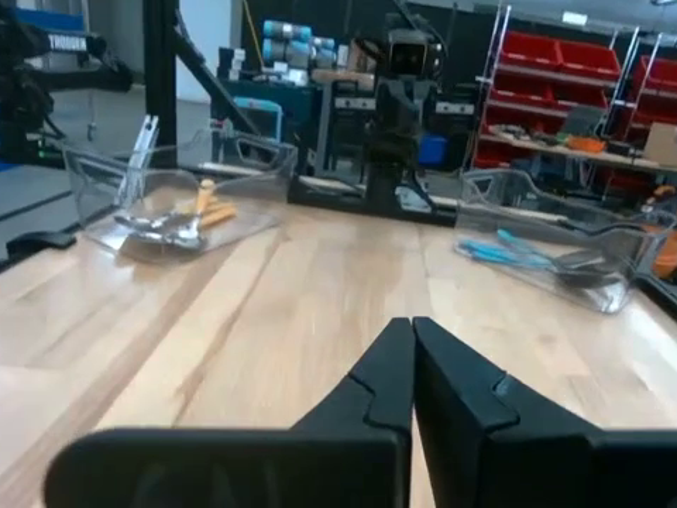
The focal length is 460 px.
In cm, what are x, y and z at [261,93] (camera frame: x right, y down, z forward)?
(-44.5, -93.6, 269.6)

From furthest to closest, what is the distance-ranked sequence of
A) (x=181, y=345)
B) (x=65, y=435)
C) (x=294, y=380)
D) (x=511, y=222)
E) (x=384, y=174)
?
(x=384, y=174), (x=511, y=222), (x=181, y=345), (x=294, y=380), (x=65, y=435)

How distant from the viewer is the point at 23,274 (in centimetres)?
45.2

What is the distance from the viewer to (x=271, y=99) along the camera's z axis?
2.70 meters

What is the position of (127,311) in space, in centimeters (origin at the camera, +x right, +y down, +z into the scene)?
(-18.6, 5.1, 41.3)

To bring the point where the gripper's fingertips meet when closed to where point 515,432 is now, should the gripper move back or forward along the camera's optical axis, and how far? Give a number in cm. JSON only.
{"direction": "back", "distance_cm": 5.4}

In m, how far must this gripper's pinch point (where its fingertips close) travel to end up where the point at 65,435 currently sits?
0.27

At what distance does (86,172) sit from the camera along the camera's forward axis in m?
0.57

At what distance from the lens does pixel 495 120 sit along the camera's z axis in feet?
15.31

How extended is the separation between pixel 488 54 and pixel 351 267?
4.66m

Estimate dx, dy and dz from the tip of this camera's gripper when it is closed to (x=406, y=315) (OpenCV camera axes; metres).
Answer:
(0.054, 0.043, 0.356)

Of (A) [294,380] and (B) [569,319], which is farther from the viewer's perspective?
(B) [569,319]

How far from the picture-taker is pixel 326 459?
0.114 ft

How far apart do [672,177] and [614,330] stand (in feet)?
11.07

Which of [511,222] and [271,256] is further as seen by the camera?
[511,222]

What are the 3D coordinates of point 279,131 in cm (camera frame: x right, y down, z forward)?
(-34.3, -72.5, 273.6)

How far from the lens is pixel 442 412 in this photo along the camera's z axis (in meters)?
0.08

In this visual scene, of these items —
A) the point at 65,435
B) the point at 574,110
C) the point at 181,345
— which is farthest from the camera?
the point at 574,110

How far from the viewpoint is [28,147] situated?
0.78m

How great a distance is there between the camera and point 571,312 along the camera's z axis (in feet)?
1.68

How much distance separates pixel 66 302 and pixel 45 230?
16.9 centimetres

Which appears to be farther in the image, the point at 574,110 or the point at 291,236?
the point at 574,110

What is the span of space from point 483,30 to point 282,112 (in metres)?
2.82

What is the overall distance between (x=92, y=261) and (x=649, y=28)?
545.4 centimetres

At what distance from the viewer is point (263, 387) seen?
340 mm

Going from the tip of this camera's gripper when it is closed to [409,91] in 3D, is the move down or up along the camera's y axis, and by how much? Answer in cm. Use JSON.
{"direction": "up", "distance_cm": 21.3}
